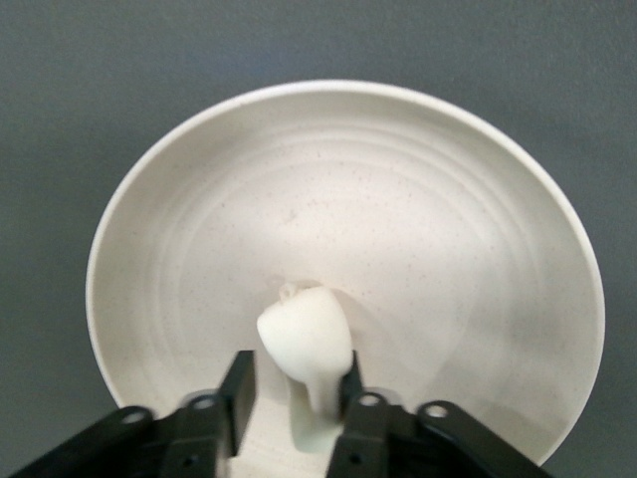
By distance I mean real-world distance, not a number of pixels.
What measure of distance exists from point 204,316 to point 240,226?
0.047 meters

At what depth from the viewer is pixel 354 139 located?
144 millimetres

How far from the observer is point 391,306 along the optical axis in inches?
6.65

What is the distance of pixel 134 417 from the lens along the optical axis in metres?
0.110

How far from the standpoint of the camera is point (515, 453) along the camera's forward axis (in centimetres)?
9.2

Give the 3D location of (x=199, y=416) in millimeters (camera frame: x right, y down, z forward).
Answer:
(-36, 51, 113)

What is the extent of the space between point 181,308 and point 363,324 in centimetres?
8.3

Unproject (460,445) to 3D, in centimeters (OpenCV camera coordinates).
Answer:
(3.5, 5.1, 9.6)

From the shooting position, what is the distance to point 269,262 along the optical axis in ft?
0.551

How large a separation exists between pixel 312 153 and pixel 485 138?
0.204 feet

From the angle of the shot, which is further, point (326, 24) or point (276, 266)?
point (276, 266)

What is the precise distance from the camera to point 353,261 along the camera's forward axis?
16.4 cm

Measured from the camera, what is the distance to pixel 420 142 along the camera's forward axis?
0.140 m

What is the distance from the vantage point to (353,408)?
115mm

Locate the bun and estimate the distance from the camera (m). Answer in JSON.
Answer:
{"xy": [304, 344], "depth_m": 0.143}

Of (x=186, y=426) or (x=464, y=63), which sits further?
(x=464, y=63)

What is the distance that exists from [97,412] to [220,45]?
19.9cm

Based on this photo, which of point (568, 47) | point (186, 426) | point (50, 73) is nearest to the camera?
point (186, 426)

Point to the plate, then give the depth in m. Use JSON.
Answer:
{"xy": [448, 250], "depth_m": 0.158}
